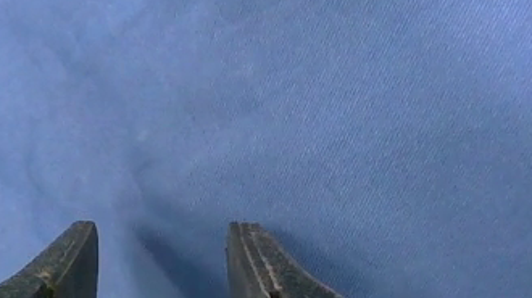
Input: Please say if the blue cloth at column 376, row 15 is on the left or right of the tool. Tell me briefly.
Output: Hmm, right.
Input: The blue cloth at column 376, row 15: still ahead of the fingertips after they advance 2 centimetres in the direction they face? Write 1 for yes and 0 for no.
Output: 1
